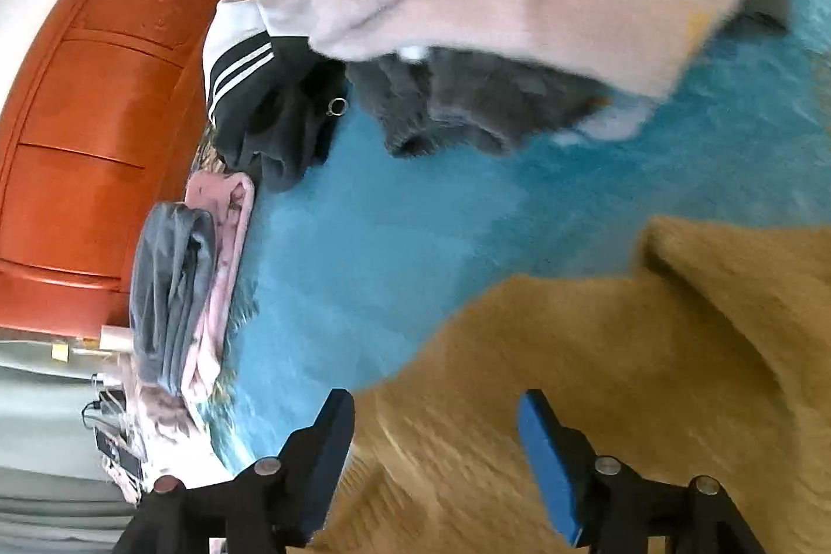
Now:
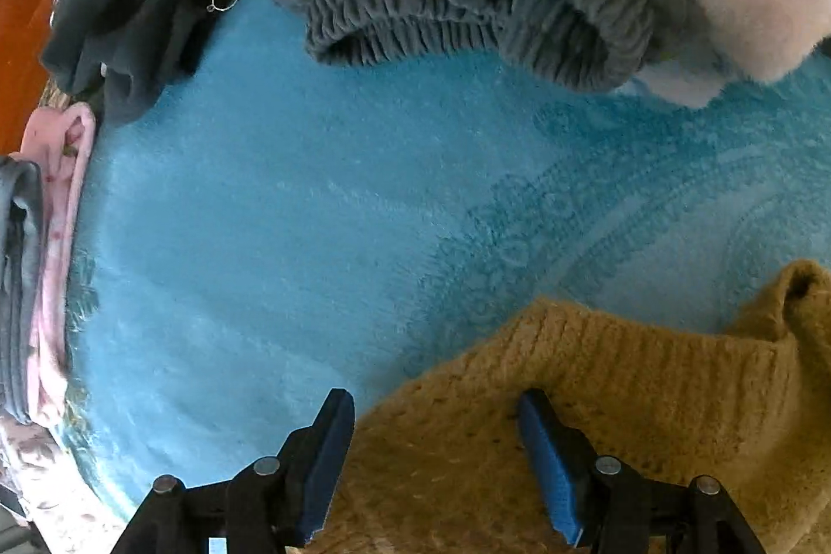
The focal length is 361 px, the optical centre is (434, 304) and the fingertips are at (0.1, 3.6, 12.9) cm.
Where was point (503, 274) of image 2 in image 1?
[497, 272]
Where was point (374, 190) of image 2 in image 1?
[430, 228]
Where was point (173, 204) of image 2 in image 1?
[312, 242]
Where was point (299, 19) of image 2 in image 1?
[381, 128]
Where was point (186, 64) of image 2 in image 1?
[320, 154]
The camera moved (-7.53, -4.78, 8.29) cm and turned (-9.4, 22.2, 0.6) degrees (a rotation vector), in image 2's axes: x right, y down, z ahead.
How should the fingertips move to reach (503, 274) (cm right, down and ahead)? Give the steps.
In image 1: (497, 272)
Lens distortion: small
Without the rotation = (497, 272) rotated by (9.4, -22.2, -0.6) degrees = (354, 210)
Disparity in x = 354 − 503 = -149 px
Pixels from centre = 354 − 434 = -80 px
Depth = (focal length × move right − pixels from centre × move ahead) / disparity = (361 × (-7.53) − (-80) × 8.29) / (-149) = (-2718.33 − (-663.2)) / (-149) = -2055.13 / (-149) = 13.8 cm
Right of the camera = (x − centre x) × depth / focal length = (503 − 434) × 13.8 / 361 = 2.6 cm
Down from the camera = (y − centre y) × depth / focal length = (274 − 304) × 13.8 / 361 = -1.1 cm
Offset = (right, down, depth) − fingertips = (2.6, -1.1, 13.8) − (0.1, 3.6, 12.9) = (2.5, -4.7, 0.9) cm
Between the fingers? no
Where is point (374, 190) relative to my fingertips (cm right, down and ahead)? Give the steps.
In image 1: (430, 228)
Lens distortion: small
Without the rotation = (430, 228) rotated by (9.4, -22.2, -0.6) degrees = (276, 154)
Disparity in x = 276 − 374 = -98 px
Pixels from centre = 276 − 434 = -158 px
Depth = (focal length × move right − pixels from centre × move ahead) / disparity = (361 × (-7.53) − (-158) × 8.29) / (-98) = (-2718.33 − (-1309.82)) / (-98) = -1408.51 / (-98) = 14.4 cm
Right of the camera ≈ -2.5 cm
Down from the camera ≈ -4.8 cm
Offset = (right, down, depth) − fingertips = (-2.5, -4.8, 14.4) − (0.1, 3.6, 12.9) = (-2.6, -8.4, 1.5) cm
Between the fingers? no
